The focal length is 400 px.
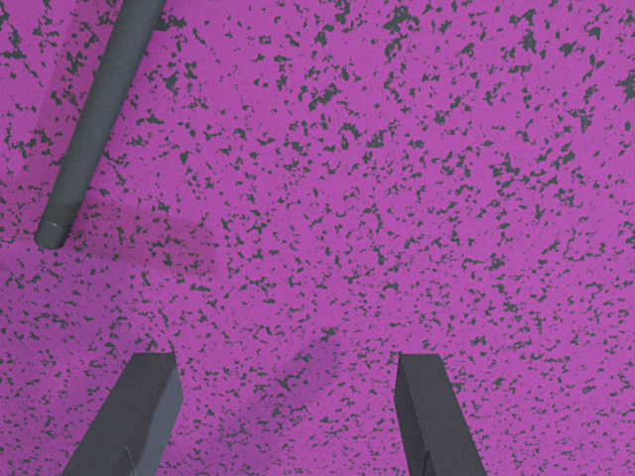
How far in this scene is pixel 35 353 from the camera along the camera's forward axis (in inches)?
8.02

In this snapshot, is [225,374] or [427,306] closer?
[427,306]

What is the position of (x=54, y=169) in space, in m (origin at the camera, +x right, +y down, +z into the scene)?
(-0.108, -0.028, 0.162)

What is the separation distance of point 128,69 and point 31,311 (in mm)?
132

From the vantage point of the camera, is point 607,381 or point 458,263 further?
point 607,381

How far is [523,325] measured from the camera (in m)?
0.190

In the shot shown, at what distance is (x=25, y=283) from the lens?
7.32 inches

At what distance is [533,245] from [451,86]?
7.8 centimetres

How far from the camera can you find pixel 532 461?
9.04 inches

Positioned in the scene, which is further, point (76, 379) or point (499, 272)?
point (76, 379)

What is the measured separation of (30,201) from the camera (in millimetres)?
169

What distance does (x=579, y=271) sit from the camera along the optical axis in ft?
0.580

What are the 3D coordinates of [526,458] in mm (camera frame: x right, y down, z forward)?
(121, 128, 229)

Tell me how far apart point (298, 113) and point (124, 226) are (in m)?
0.090

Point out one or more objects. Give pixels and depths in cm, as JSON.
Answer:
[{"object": "marker", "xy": [97, 118], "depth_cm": 14.3}]

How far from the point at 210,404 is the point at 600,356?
0.664 ft

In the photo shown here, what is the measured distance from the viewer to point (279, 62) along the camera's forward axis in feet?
0.472

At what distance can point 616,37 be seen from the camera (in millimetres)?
138
